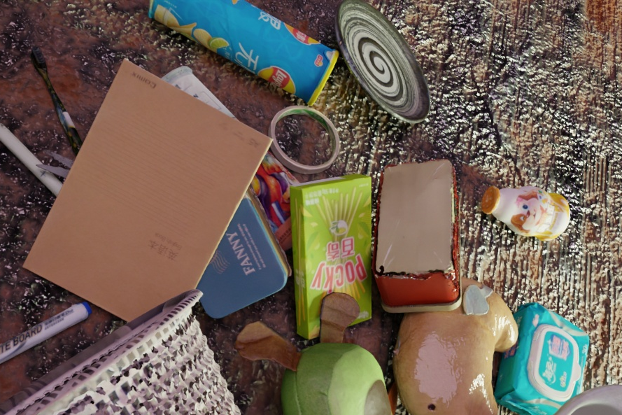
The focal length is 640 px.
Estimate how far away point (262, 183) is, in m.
0.640
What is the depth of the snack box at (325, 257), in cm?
64.9
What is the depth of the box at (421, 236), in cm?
68.6
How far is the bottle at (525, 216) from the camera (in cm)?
81.2
